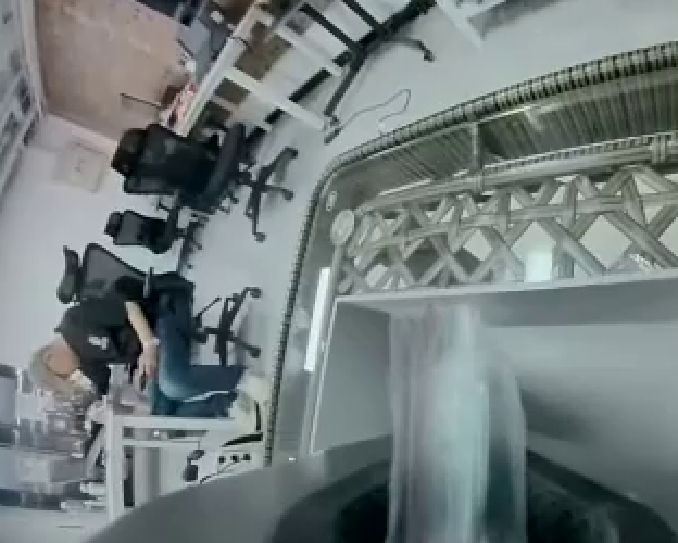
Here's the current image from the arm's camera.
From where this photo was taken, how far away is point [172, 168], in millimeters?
around 2234 millimeters
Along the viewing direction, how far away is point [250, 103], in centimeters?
around 287.7 centimeters
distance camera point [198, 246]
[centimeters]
around 416.9 centimeters
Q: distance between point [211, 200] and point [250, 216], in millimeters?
around 457 millimeters
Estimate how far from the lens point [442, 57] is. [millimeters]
around 1313 millimeters
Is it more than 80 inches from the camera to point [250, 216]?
yes
